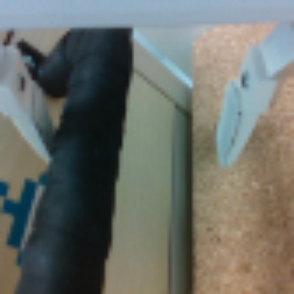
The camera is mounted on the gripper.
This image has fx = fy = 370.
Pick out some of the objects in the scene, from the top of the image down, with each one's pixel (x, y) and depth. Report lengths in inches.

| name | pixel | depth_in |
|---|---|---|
| light wood cabinet | [148, 236] | 11.1 |
| black wrapped tube | [68, 246] | 5.2 |

